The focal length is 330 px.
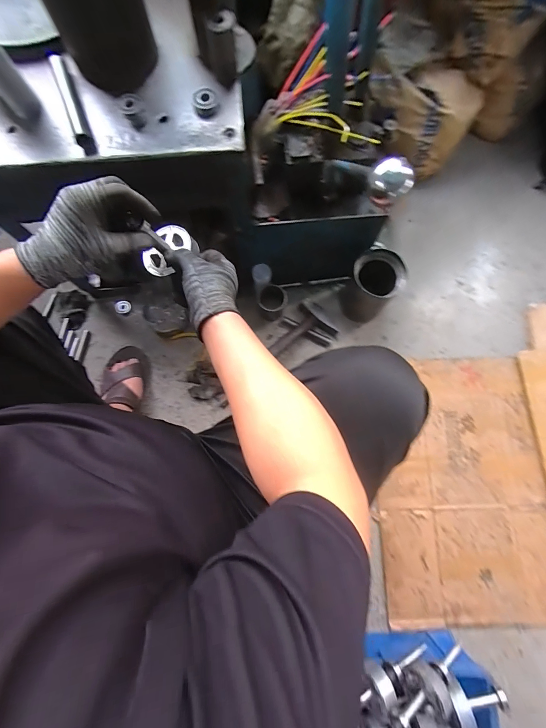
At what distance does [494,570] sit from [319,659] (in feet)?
2.735

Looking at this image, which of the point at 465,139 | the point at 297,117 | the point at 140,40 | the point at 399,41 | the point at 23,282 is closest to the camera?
the point at 23,282

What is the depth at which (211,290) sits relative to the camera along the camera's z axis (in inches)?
16.53

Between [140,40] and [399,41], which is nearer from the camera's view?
[140,40]

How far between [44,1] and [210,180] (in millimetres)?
276

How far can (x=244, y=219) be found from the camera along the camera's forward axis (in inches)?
25.68

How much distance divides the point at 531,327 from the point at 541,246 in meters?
0.284

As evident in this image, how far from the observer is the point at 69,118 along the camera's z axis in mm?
469

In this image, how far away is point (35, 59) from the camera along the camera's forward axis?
51.0 cm

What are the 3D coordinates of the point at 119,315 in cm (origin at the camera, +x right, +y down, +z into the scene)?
(-41.5, -13.1, 89.0)

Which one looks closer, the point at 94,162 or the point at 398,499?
the point at 94,162

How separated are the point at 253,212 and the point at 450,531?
0.842 m

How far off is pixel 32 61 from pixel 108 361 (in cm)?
57.7

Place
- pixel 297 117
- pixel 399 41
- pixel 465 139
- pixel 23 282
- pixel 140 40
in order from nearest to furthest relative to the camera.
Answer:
pixel 23 282 → pixel 140 40 → pixel 297 117 → pixel 399 41 → pixel 465 139

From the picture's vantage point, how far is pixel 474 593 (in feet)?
2.458

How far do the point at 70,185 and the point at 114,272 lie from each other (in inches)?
19.79

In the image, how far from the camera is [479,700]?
580 mm

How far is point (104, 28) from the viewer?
46.1cm

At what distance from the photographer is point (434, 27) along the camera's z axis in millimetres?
798

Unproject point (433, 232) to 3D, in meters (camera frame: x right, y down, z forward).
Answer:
(0.470, -0.386, 0.964)

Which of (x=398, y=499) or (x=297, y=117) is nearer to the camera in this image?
(x=297, y=117)

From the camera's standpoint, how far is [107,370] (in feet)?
2.724

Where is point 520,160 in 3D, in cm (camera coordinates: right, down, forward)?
(75.5, -62.1, 100.4)
